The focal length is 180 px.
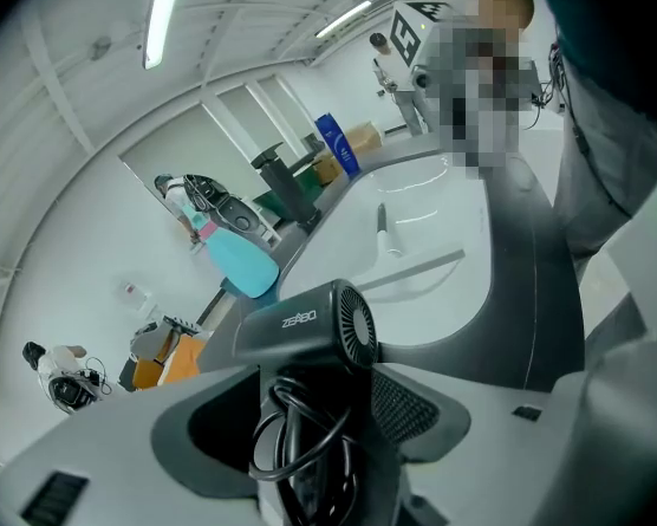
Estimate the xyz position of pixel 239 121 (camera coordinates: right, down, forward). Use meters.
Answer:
(-1.584, -2.632, 2.607)

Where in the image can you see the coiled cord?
[301,442]

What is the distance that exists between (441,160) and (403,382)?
462mm

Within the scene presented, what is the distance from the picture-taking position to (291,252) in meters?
0.372

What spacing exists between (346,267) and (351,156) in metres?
0.356

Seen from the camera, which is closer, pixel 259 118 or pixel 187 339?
pixel 187 339

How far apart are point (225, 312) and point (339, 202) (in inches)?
93.16

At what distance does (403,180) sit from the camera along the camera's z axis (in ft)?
1.405

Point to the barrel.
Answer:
(301, 326)

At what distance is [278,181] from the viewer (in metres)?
0.352

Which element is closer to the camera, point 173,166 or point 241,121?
point 173,166

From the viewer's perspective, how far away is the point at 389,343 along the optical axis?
16.3 cm

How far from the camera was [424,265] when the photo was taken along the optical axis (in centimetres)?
27.2

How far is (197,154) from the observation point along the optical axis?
7.394 ft

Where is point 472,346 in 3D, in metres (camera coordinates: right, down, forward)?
(0.119, 0.066, 0.115)

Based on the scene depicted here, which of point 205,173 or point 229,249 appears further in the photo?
point 205,173

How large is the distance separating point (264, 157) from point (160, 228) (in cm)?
264.6

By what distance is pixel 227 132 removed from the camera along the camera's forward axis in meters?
2.528

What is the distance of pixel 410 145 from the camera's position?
470 millimetres
